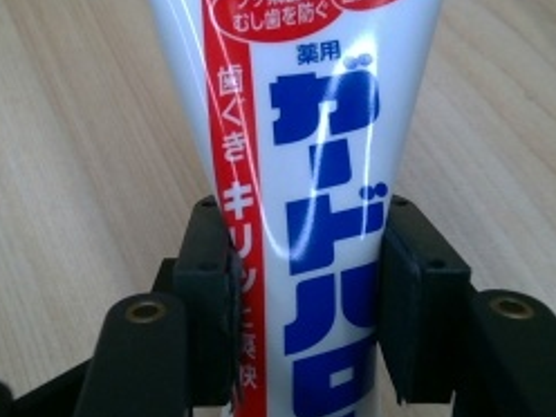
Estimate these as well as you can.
Answer this for the image: point (149, 39) closer to the camera than the white toothpaste tube near (297, 137)? (yes/no) no
Answer this for the image: point (344, 292) closer to the camera than point (113, 124)? (yes/no) yes
What distance separates point (317, 72) from the camera? No need to be exact. Roughly 8 centimetres.
need distance the white toothpaste tube near (297, 137) to point (344, 292)
No need to be exact. It's about 3 centimetres.
Depth to point (534, 301), please. No need to be exact. 7 centimetres, roughly.
